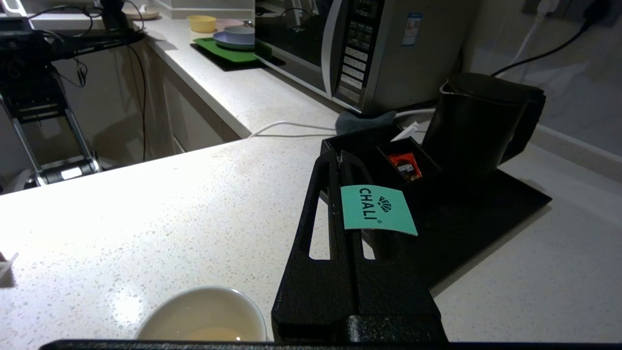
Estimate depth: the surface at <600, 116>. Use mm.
650 mm from the camera.
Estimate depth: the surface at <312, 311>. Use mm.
66 mm from the camera.
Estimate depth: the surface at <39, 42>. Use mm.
912 mm from the camera.
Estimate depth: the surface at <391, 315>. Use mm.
64 mm from the camera.
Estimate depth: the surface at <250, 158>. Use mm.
567 mm from the camera.
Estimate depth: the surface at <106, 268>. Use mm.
357 mm from the camera.
